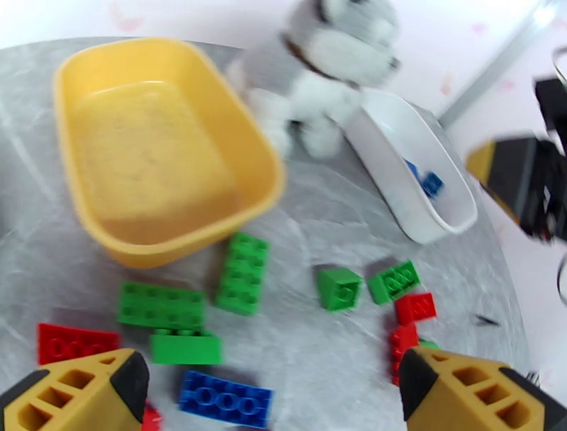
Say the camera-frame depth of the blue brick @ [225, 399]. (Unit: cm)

17.9 centimeters

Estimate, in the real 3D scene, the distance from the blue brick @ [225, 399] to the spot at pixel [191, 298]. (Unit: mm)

78 millimeters

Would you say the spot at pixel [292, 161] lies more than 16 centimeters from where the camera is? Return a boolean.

True

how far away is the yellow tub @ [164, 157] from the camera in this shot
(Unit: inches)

10.6 inches

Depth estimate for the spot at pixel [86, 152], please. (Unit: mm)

235 millimeters

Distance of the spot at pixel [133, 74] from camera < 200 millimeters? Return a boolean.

False

